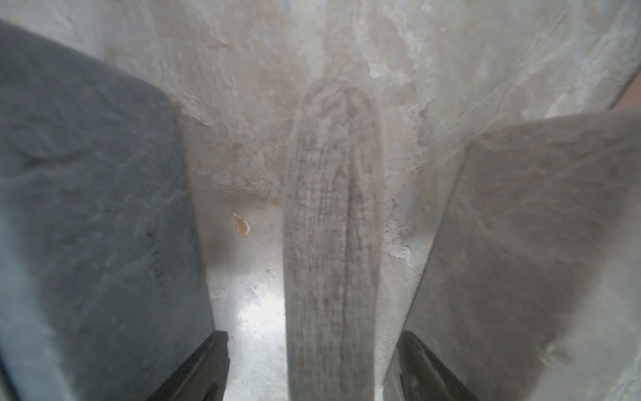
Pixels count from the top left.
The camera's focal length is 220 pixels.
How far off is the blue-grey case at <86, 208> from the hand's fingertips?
roughly 9cm

